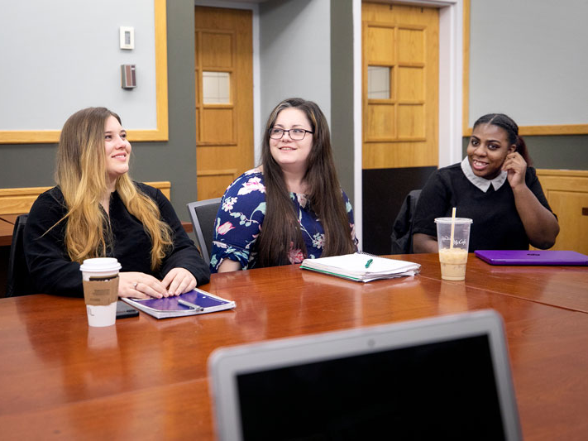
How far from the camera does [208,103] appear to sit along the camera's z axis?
4806 millimetres

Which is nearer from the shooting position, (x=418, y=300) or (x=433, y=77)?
(x=418, y=300)

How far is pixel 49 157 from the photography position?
12.4 feet

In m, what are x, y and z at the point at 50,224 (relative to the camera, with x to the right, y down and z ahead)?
(-0.67, 0.01, 1.81)

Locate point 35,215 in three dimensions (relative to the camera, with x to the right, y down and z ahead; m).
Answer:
(-0.71, -0.01, 1.80)

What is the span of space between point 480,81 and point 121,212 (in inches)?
151

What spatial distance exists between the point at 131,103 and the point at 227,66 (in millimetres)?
1126

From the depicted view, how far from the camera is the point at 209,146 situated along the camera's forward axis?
4818mm

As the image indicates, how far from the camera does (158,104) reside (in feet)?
13.2

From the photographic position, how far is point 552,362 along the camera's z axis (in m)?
1.11

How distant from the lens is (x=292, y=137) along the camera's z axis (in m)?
2.33

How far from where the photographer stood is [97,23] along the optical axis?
382 cm

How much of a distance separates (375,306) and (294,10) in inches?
147

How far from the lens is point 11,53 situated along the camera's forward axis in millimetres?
3610

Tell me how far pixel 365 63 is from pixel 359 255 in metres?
3.12

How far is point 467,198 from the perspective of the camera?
255 cm

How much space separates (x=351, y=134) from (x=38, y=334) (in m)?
3.65

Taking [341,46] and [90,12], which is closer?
[90,12]

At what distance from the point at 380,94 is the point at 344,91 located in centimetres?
46

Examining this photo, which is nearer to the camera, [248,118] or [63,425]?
[63,425]

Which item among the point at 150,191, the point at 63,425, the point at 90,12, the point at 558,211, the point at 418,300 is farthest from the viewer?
the point at 558,211

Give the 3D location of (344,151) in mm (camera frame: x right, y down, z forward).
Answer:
(361, -491, 4667)

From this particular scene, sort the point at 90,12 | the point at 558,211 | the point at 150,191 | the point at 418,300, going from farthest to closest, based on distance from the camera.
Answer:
the point at 558,211, the point at 90,12, the point at 150,191, the point at 418,300
